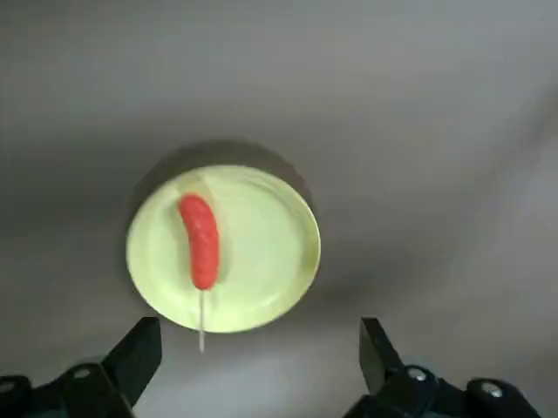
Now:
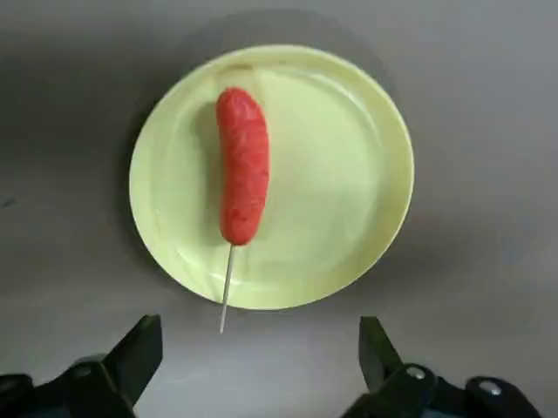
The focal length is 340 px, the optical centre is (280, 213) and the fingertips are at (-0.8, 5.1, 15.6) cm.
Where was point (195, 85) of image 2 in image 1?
[166, 192]
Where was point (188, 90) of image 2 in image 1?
[161, 195]
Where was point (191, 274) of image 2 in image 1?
[175, 311]
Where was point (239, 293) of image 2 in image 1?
[212, 321]
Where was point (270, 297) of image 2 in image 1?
[235, 323]
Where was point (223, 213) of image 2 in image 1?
[192, 270]
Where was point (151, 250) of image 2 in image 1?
[144, 296]
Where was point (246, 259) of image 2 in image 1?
[214, 297]
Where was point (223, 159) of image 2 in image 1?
[187, 237]
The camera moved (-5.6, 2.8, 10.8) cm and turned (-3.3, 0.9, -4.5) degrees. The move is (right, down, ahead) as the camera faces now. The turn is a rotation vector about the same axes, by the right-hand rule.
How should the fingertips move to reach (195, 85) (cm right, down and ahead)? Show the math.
Same point in image 1: (166, 192)
Lens distortion: small
Corrected for the turn = (166, 192) rotated by (3.3, -0.9, 4.5) degrees = (162, 163)
Parallax in y = 163 - 85 = 78 px
Pixels from centre = 163 - 213 = -50 px
Depth = (focal length × move down - pixels from centre × move ahead) / parallax = (340 × 2.8 - (-50) × 10.8) / 78 = (952 - (-540)) / 78 = 1492 / 78 = 19.1 cm
Right of the camera = (x - centre x) × depth / focal length = (195 - 280) × 19.1 / 340 = -4.8 cm
Down from the camera = (y - centre y) × depth / focal length = (85 - 213) × 19.1 / 340 = -7.2 cm
From the fingertips = (right, down, depth) - fingertips = (-4.8, -7.2, 19.1) - (-0.8, 5.1, 15.6) = (-4.0, -12.3, 3.5) cm
Between the fingers? no
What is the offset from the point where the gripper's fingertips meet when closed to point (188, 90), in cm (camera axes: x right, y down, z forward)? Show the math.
Same point in image 1: (161, 195)
Lens distortion: small
Corrected for the turn = (161, 195) rotated by (3.3, -0.9, 4.5) degrees = (157, 166)
Parallax in y = 166 - 90 = 76 px
Pixels from centre = 166 - 213 = -47 px
Depth = (focal length × move down - pixels from centre × move ahead) / parallax = (340 × 2.8 - (-47) × 10.8) / 76 = (952 - (-507.6)) / 76 = 1459.6 / 76 = 19.2 cm
Right of the camera ≈ -5.2 cm
Down from the camera ≈ -7.1 cm
From the fingertips = (right, down, depth) - fingertips = (-5.2, -7.1, 19.2) - (-0.8, 5.1, 15.6) = (-4.4, -12.2, 3.6) cm
Between the fingers? no
